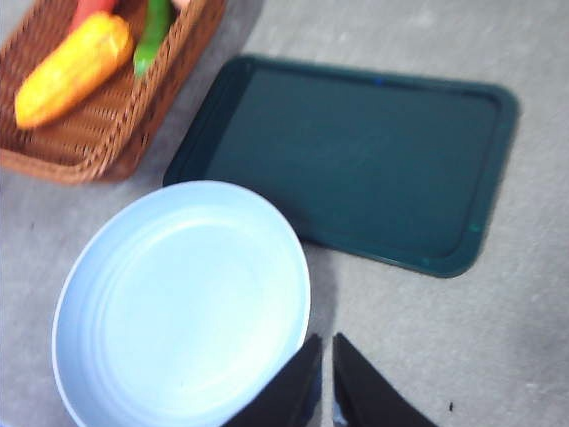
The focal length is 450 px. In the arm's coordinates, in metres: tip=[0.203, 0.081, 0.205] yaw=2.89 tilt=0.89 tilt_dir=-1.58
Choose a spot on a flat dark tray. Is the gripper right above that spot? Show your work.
Flat dark tray: pixel (357, 161)
Going straight down, the gripper lands at: (406, 419)
Gap right in the picture ≈ -0.023 m
Gap up in the picture ≈ 0.190 m
Picture right, in the arm's axes = (cos(yaw), sin(yaw)) = (cos(2.89), sin(2.89)) = (-0.969, 0.249)
Picture up, in the arm's axes = (-sin(yaw), cos(yaw)) = (-0.249, -0.969)
Move = gap right * picture right + gap up * picture up = -0.023 * (-0.969, 0.249) + 0.190 * (-0.249, -0.969) = (-0.025, -0.190) m
Target = tip + move = (0.203, 0.081) + (-0.025, -0.190) = (0.178, -0.109) m
Length of the move = sqrt((-0.025)^2 + (-0.190)^2) = 0.192 m
Lined up (within 0.02 m)? 0.192 >= 0.02, so no
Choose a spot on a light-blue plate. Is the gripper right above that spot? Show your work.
Light-blue plate: pixel (178, 315)
Going straight down, the gripper lands at: (406, 419)
Gap right in the picture ≈ -0.166 m
Gap up in the picture ≈ 0.076 m
Picture right, in the arm's axes = (cos(yaw), sin(yaw)) = (cos(2.89), sin(2.89)) = (-0.969, 0.249)
Picture up, in the arm's axes = (-sin(yaw), cos(yaw)) = (-0.249, -0.969)
Move = gap right * picture right + gap up * picture up = -0.166 * (-0.969, 0.249) + 0.076 * (-0.249, -0.969) = (0.142, -0.115) m
Target = tip + move = (0.203, 0.081) + (0.142, -0.115) = (0.345, -0.034) m
Length of the move = sqrt(0.142^2 + (-0.115)^2) = 0.183 m
Lined up (within 0.02 m)? 0.183 >= 0.02, so no
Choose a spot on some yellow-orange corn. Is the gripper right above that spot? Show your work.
Yellow-orange corn: pixel (73, 68)
Going straight down, the gripper lands at: (406, 419)
Gap right in the picture ≈ -0.271 m
Gap up in the picture ≈ 0.297 m
Picture right, in the arm's axes = (cos(yaw), sin(yaw)) = (cos(2.89), sin(2.89)) = (-0.969, 0.249)
Picture up, in the arm's axes = (-sin(yaw), cos(yaw)) = (-0.249, -0.969)
Move = gap right * picture right + gap up * picture up = -0.271 * (-0.969, 0.249) + 0.297 * (-0.249, -0.969) = (0.189, -0.355) m
Target = tip + move = (0.203, 0.081) + (0.189, -0.355) = (0.392, -0.274) m
Length of the move = sqrt(0.189^2 + (-0.355)^2) = 0.402 m
Lined up (within 0.02 m)? 0.402 >= 0.02, so no
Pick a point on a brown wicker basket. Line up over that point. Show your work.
Brown wicker basket: pixel (57, 150)
Going straight down, the gripper lands at: (406, 419)
Gap right in the picture ≈ -0.310 m
Gap up in the picture ≈ 0.242 m
Picture right, in the arm's axes = (cos(yaw), sin(yaw)) = (cos(2.89), sin(2.89)) = (-0.969, 0.249)
Picture up, in the arm's axes = (-sin(yaw), cos(yaw)) = (-0.249, -0.969)
Move = gap right * picture right + gap up * picture up = -0.310 * (-0.969, 0.249) + 0.242 * (-0.249, -0.969) = (0.240, -0.312) m
Target = tip + move = (0.203, 0.081) + (0.240, -0.312) = (0.443, -0.231) m
Length of the move = sqrt(0.240^2 + (-0.312)^2) = 0.394 m
Lined up before the move (within 0.02 m)? 0.394 >= 0.02, so no
